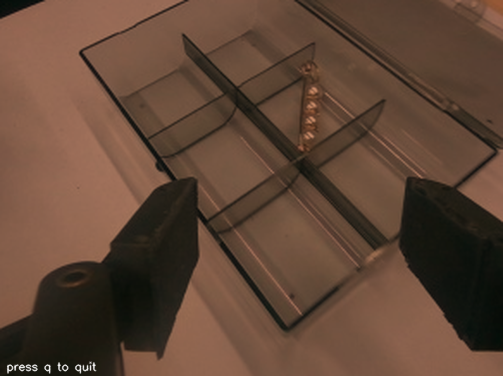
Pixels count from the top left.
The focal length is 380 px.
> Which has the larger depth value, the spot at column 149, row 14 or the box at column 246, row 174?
Probably the spot at column 149, row 14.
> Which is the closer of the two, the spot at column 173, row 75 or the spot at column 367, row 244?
The spot at column 367, row 244 sits closer.
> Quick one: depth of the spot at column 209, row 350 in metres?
Its depth is about 0.172m.
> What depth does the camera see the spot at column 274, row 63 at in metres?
Maybe 0.256m.
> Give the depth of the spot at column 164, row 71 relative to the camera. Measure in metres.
The spot at column 164, row 71 sits about 0.250m away.
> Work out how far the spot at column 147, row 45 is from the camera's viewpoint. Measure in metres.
0.227m, roughly.
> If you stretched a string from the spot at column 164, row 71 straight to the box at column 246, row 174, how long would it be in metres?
They're about 0.097m apart.
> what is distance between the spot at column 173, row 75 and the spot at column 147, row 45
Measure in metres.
Best guess: 0.030m.
